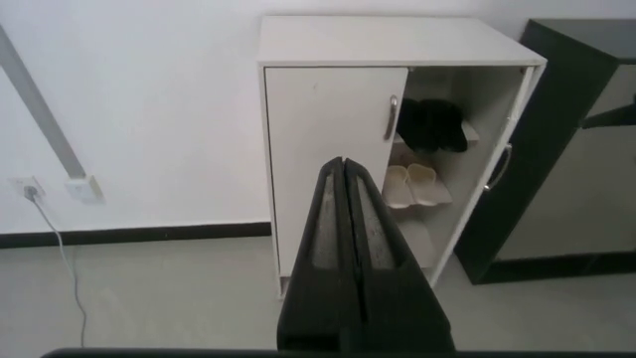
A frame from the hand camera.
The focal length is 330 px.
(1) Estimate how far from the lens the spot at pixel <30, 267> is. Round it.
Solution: Around 116 centimeters
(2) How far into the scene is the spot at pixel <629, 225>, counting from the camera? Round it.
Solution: Around 107 centimeters
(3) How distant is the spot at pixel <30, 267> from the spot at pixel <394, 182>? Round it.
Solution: Around 131 centimeters
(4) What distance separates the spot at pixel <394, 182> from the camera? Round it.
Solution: Around 99 centimeters
